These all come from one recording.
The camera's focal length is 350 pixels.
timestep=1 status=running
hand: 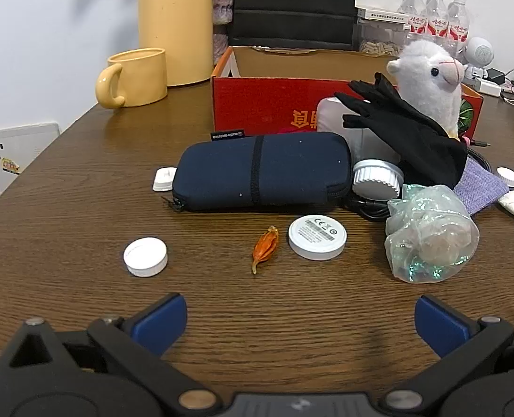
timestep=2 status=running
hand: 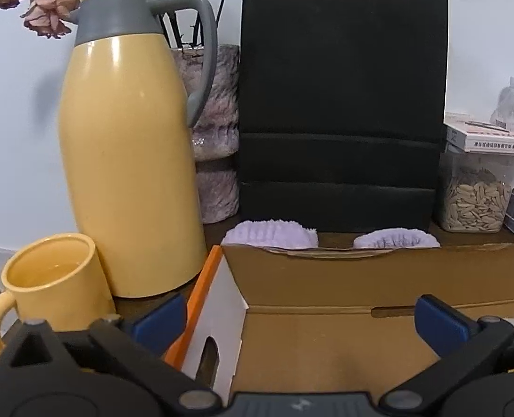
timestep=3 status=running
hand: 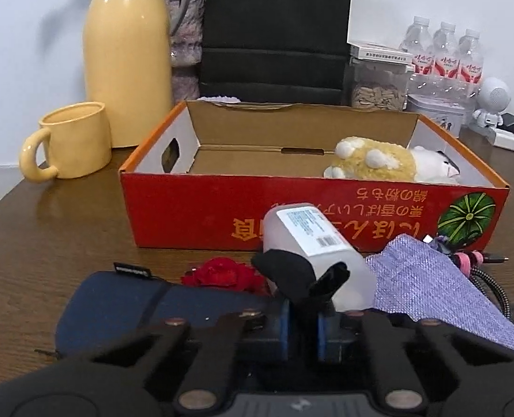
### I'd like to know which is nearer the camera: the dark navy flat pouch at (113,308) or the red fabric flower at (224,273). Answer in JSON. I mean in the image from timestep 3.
{"result": "dark navy flat pouch"}

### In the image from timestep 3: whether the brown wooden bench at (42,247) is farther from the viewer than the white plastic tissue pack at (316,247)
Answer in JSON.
{"result": true}

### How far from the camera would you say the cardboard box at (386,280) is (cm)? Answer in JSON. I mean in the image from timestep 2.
{"result_cm": 28.1}

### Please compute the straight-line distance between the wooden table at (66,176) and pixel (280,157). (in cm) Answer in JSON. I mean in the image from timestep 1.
{"result_cm": 23.3}

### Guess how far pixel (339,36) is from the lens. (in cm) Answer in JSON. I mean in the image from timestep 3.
{"result_cm": 53.5}

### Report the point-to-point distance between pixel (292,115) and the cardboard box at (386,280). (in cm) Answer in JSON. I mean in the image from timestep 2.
{"result_cm": 23.0}

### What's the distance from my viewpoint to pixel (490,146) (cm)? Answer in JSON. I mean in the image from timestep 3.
{"result_cm": 56.9}

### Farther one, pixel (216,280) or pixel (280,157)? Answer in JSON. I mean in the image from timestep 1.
{"result": "pixel (280,157)"}

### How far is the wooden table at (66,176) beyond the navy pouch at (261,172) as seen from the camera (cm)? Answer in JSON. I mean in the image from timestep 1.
{"result_cm": 7.6}

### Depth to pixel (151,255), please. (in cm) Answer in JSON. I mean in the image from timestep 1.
{"result_cm": 22.4}

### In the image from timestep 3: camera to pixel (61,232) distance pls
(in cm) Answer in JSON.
{"result_cm": 31.0}

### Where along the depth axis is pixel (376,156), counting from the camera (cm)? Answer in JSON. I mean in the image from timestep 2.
{"result_cm": 40.9}

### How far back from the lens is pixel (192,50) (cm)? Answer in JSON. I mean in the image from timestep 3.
{"result_cm": 57.5}

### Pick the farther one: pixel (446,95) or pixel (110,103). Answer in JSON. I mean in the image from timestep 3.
{"result": "pixel (446,95)"}

